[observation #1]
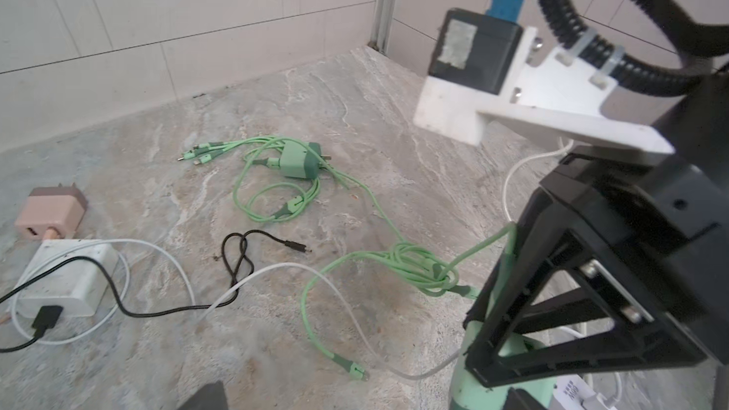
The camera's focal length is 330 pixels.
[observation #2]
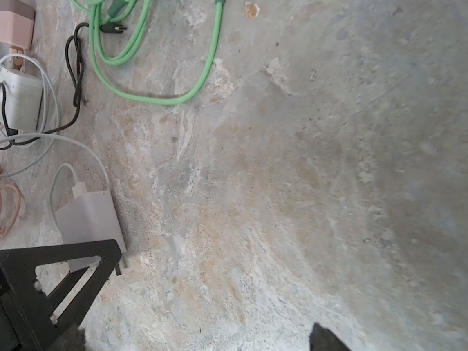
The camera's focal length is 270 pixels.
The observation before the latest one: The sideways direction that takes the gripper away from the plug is left.
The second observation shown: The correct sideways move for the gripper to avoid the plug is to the right.
